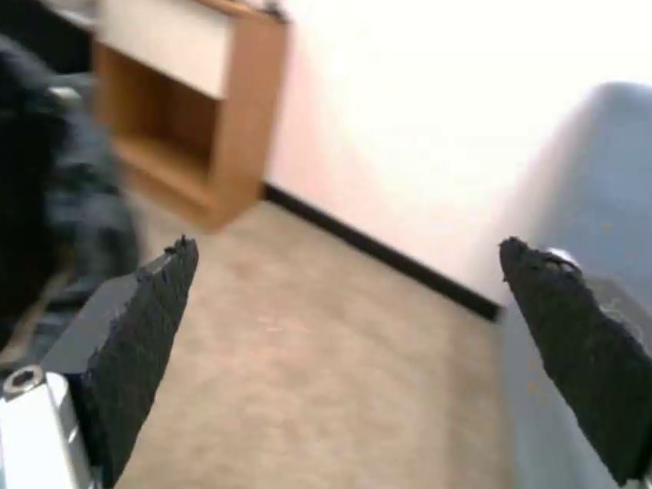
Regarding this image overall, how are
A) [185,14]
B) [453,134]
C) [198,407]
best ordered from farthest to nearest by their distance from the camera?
[453,134], [185,14], [198,407]

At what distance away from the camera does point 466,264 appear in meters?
1.141

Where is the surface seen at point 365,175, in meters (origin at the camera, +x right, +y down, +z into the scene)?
(0.122, -0.161, 1.183)

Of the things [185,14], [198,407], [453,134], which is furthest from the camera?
[453,134]

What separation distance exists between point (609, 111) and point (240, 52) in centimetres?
86.3

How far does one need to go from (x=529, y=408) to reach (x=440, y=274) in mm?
510

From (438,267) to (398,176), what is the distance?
24.7cm

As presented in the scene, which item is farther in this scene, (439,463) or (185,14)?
(185,14)

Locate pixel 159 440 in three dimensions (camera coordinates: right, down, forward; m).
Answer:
(-0.250, 0.221, 0.552)

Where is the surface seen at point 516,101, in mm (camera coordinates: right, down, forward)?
(509, -287, 1014)

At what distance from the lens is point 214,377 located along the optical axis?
2.206ft

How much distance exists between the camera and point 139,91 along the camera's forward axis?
1139 mm

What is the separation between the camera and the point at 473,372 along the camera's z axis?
0.930 meters

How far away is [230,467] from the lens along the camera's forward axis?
0.557m

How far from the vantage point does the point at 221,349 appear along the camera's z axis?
728mm

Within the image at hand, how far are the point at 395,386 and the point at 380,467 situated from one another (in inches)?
7.36

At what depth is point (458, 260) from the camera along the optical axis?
45.17 inches

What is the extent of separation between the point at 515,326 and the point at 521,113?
1.423 feet

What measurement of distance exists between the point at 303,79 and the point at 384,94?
25.8cm

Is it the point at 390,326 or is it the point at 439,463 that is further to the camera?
the point at 390,326

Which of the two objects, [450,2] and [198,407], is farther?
[450,2]

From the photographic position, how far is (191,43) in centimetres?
90.1

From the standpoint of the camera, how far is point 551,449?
56.8 cm
